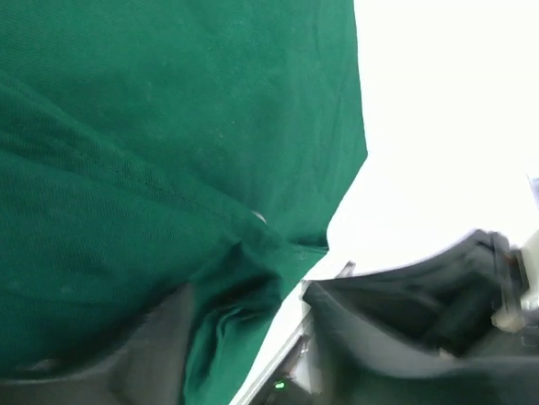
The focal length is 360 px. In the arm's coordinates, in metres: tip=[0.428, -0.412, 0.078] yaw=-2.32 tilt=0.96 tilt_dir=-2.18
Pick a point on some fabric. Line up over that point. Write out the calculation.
Fabric: at (134, 128)
Going straight down, the gripper lands at: (201, 257)
Error right in the image ~ -0.001 m
Error up in the image ~ 0.055 m
Image right, in the arm's axes = (cos(yaw), sin(yaw)) = (cos(-2.32), sin(-2.32)) = (-0.681, -0.732)
Image up, in the arm's axes = (-sin(yaw), cos(yaw)) = (0.732, -0.681)
Move = error right * image right + error up * image up = -0.001 * (-0.681, -0.732) + 0.055 * (0.732, -0.681) = (0.041, -0.037) m
New position = tip + move = (0.428, -0.412) + (0.041, -0.037) = (0.469, -0.449) m
Length of the move = sqrt(0.041**2 + (-0.037)**2) = 0.055 m
Already lined up (within 0.02 m)? 0.055 >= 0.02, so no
